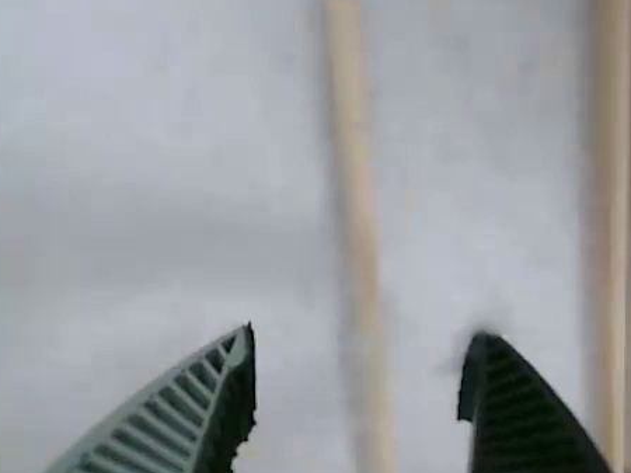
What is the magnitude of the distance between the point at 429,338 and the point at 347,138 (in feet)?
0.194

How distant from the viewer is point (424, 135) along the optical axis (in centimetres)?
13.8

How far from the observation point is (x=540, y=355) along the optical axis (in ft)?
0.563

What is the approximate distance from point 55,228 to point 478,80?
96mm

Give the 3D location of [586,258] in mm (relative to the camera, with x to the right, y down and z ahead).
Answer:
(66, 5, 158)

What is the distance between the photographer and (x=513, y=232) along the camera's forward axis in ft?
0.498

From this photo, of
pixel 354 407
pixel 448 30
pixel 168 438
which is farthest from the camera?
pixel 354 407

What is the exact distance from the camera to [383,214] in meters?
0.145

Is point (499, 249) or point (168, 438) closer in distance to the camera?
point (168, 438)

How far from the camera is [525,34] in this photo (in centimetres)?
13.0

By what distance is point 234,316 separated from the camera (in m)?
0.153

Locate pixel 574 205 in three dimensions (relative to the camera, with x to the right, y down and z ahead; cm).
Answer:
(6.0, -0.7, 15.0)

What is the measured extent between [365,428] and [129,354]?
6.7cm

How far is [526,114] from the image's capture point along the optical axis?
0.454 feet

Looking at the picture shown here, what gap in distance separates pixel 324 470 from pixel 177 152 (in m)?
0.102

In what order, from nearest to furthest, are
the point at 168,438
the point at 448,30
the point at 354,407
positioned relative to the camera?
the point at 168,438 → the point at 448,30 → the point at 354,407

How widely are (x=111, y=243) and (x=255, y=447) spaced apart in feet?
0.235

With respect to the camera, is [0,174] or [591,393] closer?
[0,174]

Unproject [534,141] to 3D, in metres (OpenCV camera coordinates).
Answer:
(0.048, -0.021, 0.142)

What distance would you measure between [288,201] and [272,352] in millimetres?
42

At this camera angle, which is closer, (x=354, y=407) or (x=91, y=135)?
(x=91, y=135)

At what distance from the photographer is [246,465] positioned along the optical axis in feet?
0.578

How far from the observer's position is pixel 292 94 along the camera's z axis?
0.130 m
